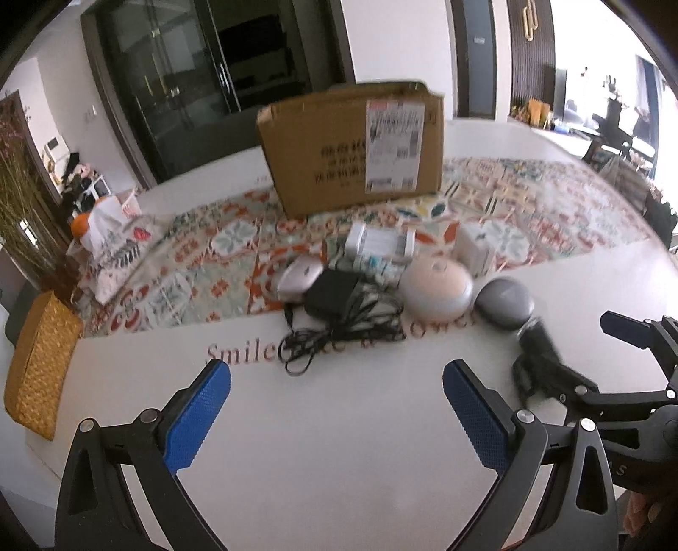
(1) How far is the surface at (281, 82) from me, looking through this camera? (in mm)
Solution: Around 1998 mm.
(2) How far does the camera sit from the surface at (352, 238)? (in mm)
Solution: It's roughly 284 mm from the lens.
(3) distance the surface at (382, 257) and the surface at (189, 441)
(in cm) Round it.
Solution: About 24 cm, straight-line.
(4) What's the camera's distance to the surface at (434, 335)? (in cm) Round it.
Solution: Its depth is about 22 cm.
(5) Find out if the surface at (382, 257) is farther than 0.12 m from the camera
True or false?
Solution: True
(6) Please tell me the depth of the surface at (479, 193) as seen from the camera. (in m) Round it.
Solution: That's 0.35 m.
